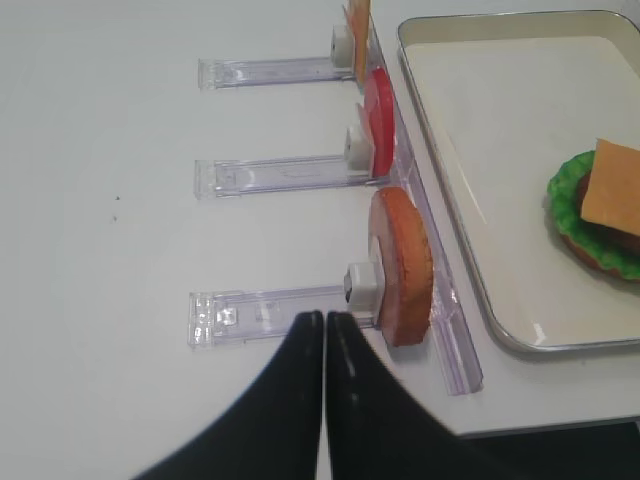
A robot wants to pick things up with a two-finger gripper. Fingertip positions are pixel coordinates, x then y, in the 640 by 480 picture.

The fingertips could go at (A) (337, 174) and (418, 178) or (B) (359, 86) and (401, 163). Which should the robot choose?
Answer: B

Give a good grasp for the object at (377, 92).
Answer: [[339, 121], [414, 123]]

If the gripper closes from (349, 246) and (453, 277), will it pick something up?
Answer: Yes

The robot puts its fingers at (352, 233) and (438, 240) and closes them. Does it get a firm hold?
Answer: Yes

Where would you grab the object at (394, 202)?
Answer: [[365, 259], [434, 251]]

